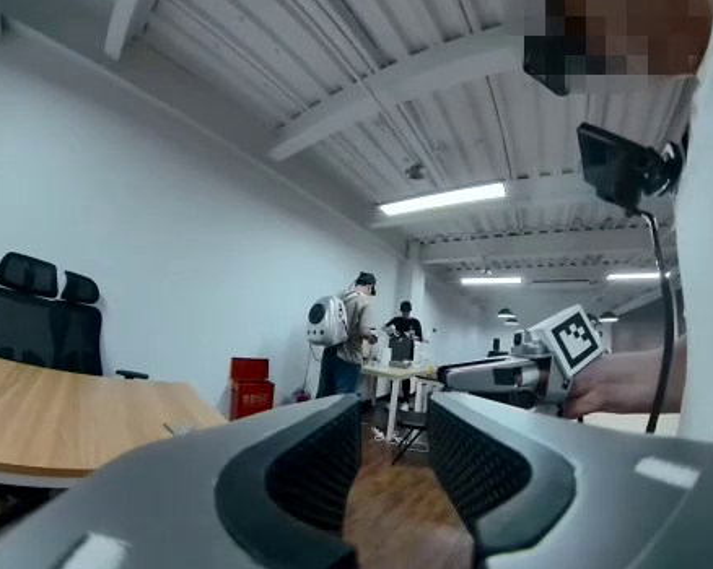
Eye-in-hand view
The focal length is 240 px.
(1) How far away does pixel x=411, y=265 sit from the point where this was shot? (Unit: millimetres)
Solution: approx. 3162 mm
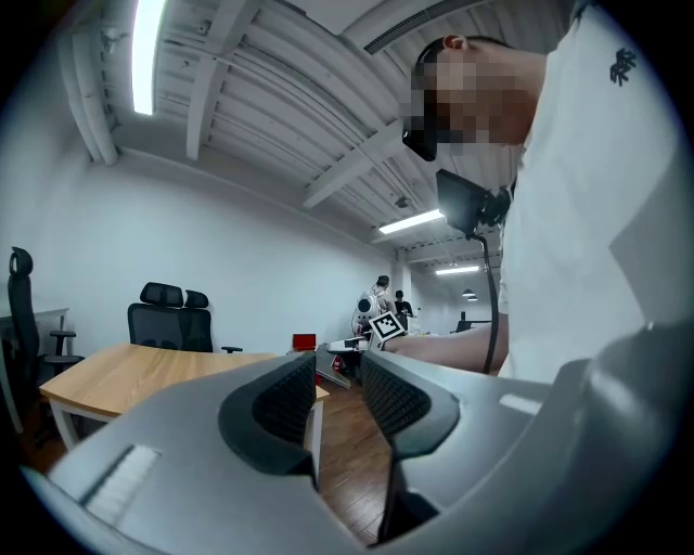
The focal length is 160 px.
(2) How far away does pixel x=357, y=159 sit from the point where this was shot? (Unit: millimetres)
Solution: approx. 1334 mm
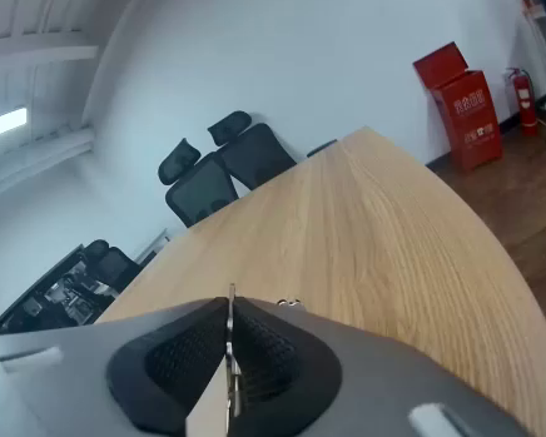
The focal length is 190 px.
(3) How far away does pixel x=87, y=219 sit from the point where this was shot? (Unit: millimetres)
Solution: approx. 1520 mm
